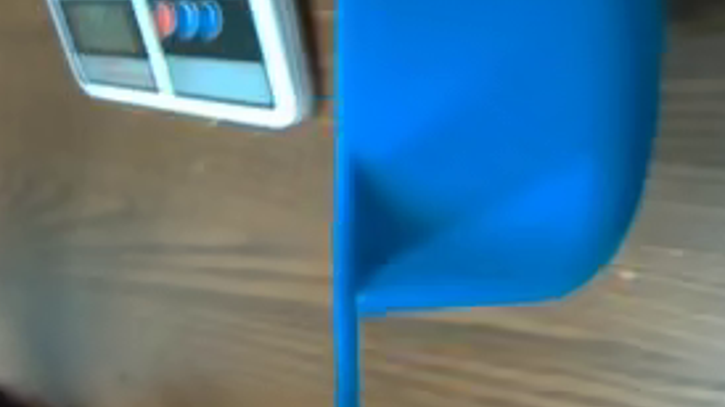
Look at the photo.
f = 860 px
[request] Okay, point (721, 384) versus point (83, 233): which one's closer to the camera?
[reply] point (721, 384)
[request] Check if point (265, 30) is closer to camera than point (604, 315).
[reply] no
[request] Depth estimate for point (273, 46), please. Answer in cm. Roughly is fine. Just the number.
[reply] 28
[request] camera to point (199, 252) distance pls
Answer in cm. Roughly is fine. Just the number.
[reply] 39
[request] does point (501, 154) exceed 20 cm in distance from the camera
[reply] no
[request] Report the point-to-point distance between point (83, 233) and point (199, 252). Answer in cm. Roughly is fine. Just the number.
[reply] 12
